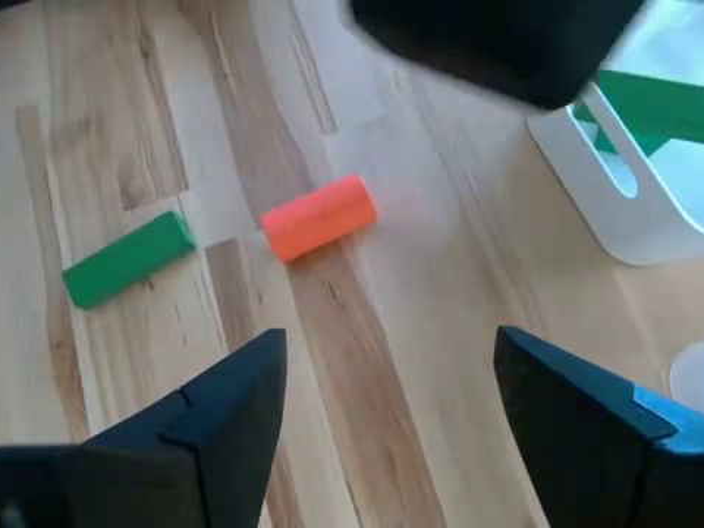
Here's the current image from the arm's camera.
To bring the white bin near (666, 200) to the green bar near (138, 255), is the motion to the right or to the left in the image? Left
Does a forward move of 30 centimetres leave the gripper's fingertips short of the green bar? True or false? False
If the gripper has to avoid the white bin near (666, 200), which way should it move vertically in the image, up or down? Down
